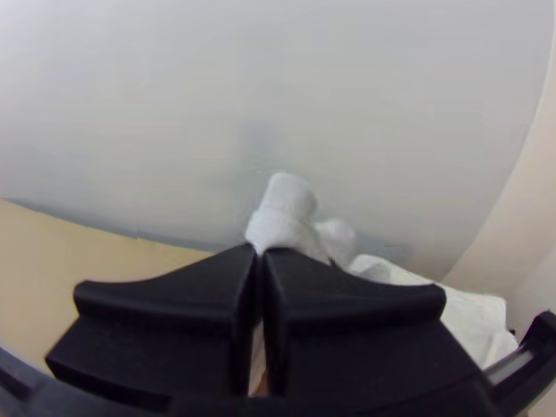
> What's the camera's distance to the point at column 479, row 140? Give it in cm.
The depth is 43.6 centimetres.
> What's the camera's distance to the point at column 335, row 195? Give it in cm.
The depth is 50.1 centimetres.
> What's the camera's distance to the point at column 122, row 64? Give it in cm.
The depth is 31.5 centimetres.
